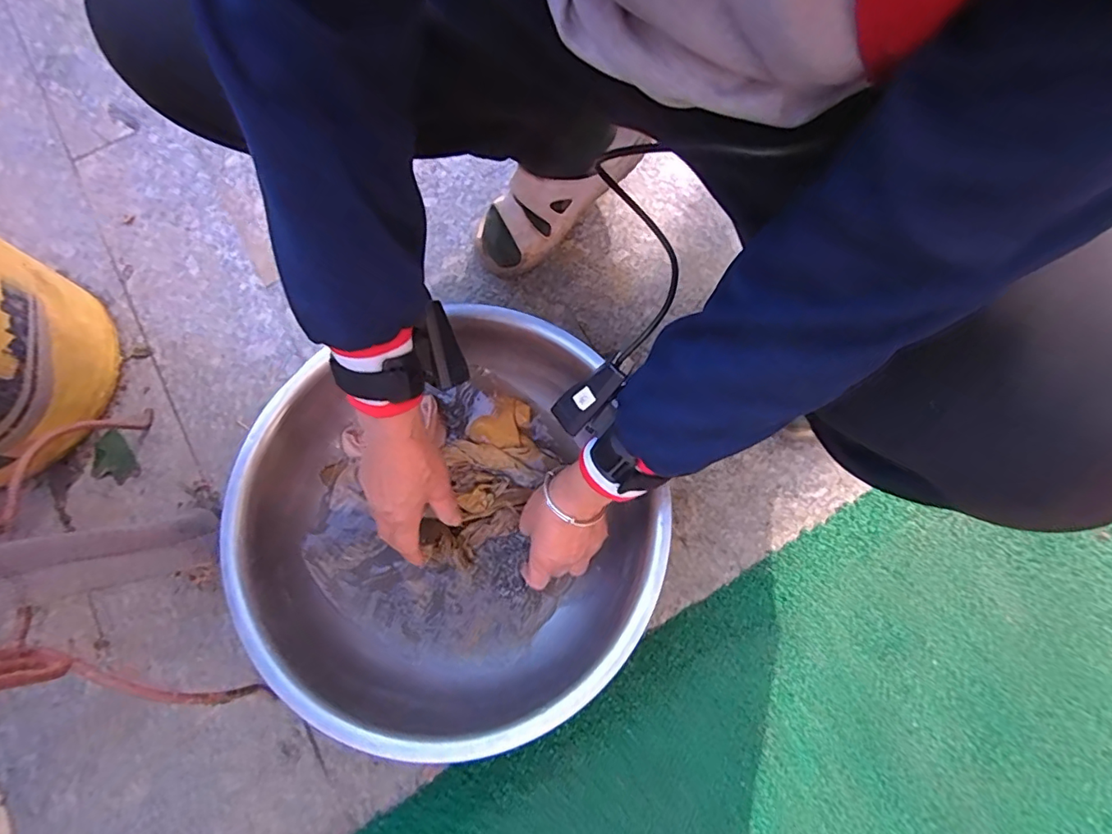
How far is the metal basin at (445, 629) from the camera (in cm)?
50.7
